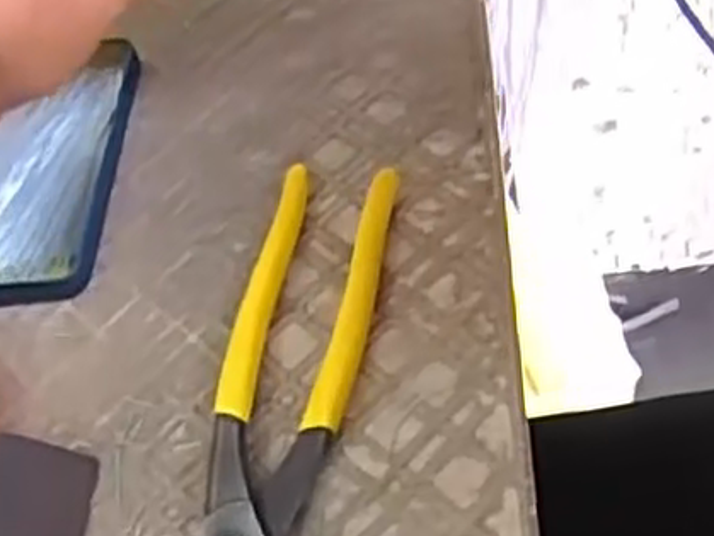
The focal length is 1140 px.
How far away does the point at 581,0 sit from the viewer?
993mm

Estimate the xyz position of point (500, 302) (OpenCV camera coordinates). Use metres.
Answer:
(0.049, 0.012, 0.391)

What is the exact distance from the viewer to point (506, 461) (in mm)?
356

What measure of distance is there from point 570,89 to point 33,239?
2.423ft

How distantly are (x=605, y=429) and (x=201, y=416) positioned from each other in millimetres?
248

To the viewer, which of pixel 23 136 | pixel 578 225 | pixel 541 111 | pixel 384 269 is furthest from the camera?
pixel 578 225

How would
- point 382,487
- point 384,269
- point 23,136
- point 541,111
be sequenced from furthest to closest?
point 541,111
point 23,136
point 384,269
point 382,487

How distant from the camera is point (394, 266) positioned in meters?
0.410

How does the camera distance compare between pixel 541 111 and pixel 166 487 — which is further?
pixel 541 111

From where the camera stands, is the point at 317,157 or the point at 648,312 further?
the point at 648,312

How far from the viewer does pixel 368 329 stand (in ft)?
1.294

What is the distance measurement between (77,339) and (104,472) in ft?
0.193

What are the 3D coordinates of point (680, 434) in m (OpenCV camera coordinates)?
(0.158, 0.082, 0.553)

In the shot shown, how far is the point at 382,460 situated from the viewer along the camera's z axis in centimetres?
36.6

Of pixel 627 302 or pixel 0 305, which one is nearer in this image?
pixel 0 305

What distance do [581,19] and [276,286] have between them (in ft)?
2.250

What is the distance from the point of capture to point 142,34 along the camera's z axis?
1.656 ft

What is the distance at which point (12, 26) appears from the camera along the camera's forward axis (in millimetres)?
383

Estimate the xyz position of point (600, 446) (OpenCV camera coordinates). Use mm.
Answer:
(118, 87, 552)

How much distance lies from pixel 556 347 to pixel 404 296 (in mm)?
1043

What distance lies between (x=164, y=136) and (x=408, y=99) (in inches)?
3.95

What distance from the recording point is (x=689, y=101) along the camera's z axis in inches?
43.11

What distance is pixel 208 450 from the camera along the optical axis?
1.248 ft
